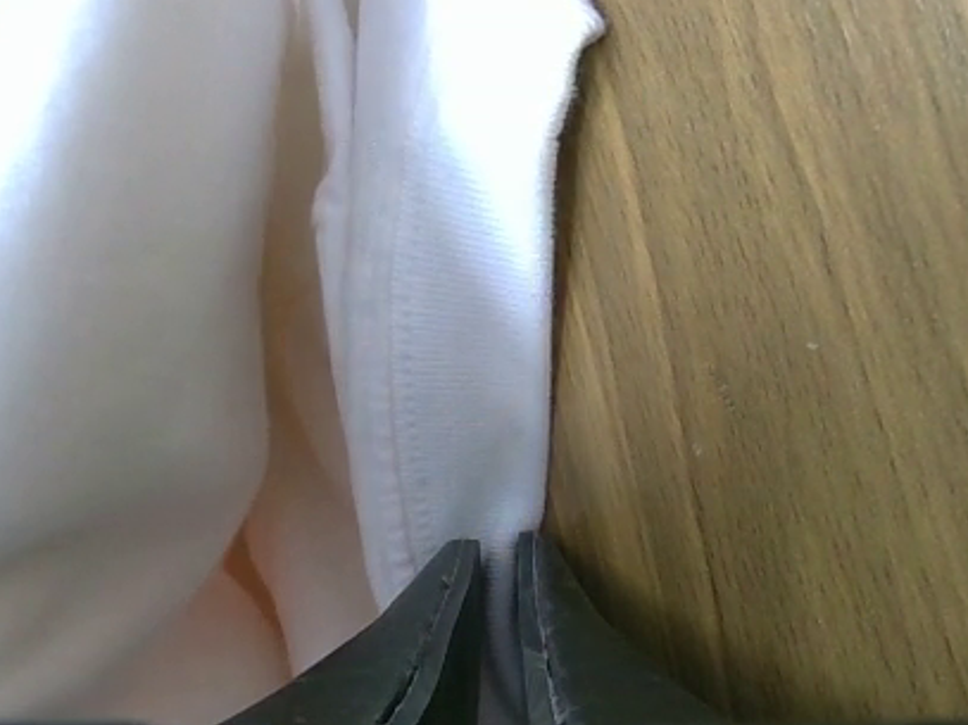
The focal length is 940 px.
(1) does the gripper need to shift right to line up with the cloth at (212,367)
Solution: No.
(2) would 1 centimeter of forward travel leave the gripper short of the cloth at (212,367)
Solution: Yes.
